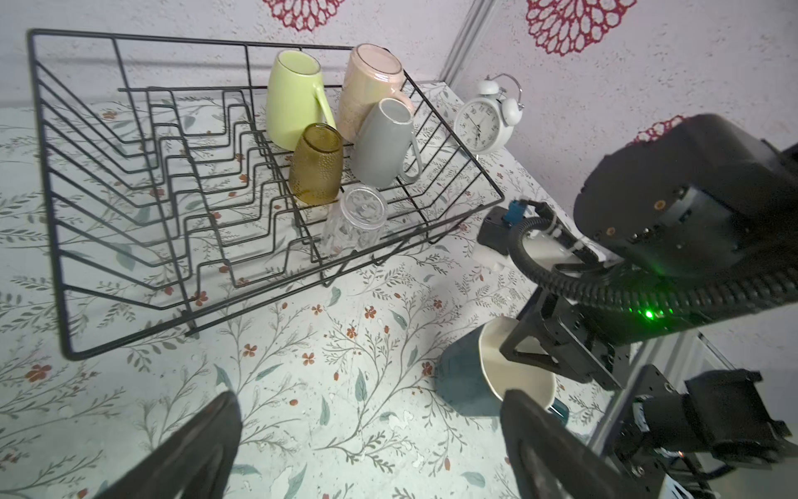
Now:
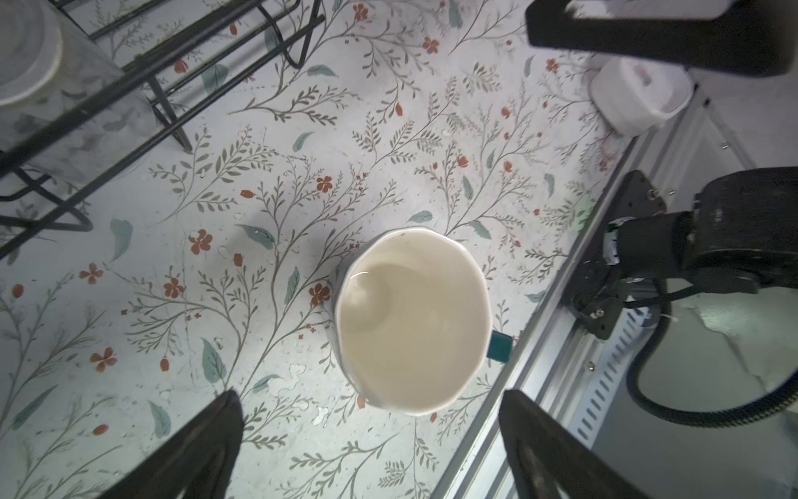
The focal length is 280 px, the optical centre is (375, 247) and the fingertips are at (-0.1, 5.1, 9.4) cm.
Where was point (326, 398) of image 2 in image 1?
[424, 448]
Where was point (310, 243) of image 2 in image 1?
[426, 334]
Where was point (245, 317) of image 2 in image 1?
[384, 365]
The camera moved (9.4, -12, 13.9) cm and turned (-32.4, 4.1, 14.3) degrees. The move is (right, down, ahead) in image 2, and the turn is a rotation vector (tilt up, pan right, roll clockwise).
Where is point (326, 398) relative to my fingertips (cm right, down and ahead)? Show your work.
Match in image 1: (424, 448)
Lens distortion: small
Corrected for the turn = (424, 448) rotated by (32.4, -4.1, -14.3) degrees = (418, 251)
Disparity in y = 251 - 398 = -147 px
Pixels from centre = 251 - 247 = 4 px
Depth = (focal length × move down - pixels from centre × move ahead) / disparity = (280 × (-12) - 4 × 13.9) / (-147) = (-3360 - 55.6) / (-147) = -3415.6 / (-147) = 23.2 cm
Right of the camera ≈ -4.0 cm
Down from the camera ≈ 11.7 cm
From the fingertips = (right, down, depth) - fingertips = (-4.0, 11.7, 23.2) - (-0.1, 5.1, 9.4) = (-3.9, 6.6, 13.8) cm
Between the fingers? no
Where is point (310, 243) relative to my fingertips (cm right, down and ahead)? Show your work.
Match in image 1: (426, 334)
Lens distortion: small
Corrected for the turn = (426, 334) rotated by (32.4, -4.1, -14.3) degrees = (405, 160)
Disparity in x = 405 - 310 = 95 px
Pixels from centre = 405 - 375 = 30 px
Depth = (focal length × move right - pixels from centre × move ahead) / disparity = (280 × 9.4 - 30 × 13.9) / 95 = (2632 - 417) / 95 = 2215 / 95 = 23.3 cm
Right of the camera = (x - centre x) × depth / focal length = (310 - 375) × 23.3 / 280 = -5.4 cm
Down from the camera = (y - centre y) × depth / focal length = (243 - 247) × 23.3 / 280 = -0.3 cm
From the fingertips = (right, down, depth) - fingertips = (-5.4, -0.3, 23.3) - (-0.1, 5.1, 9.4) = (-5.3, -5.4, 13.9) cm
Between the fingers? no
